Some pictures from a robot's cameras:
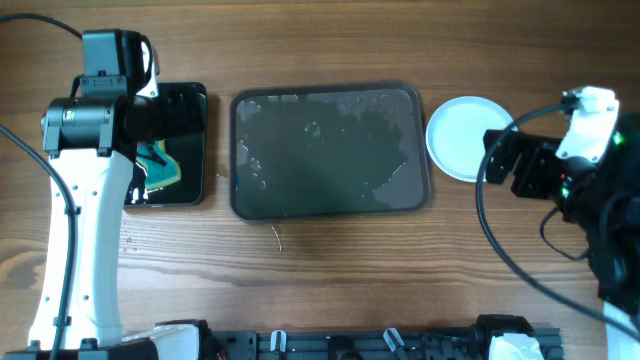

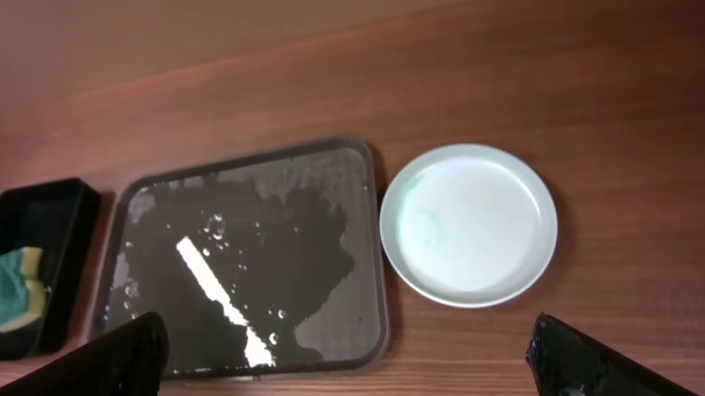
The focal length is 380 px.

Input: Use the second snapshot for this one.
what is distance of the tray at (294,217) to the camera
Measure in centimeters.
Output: 49.7 centimeters.
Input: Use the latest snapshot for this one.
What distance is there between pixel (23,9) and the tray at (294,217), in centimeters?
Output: 53.5 centimeters.
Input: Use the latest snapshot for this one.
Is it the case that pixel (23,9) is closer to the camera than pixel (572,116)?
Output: No.
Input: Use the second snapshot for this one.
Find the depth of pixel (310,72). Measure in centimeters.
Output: 59.8 centimeters.
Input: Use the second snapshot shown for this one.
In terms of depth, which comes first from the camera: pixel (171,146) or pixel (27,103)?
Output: Pixel (171,146).
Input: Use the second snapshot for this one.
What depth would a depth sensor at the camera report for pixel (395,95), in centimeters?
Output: 53.9 centimeters.
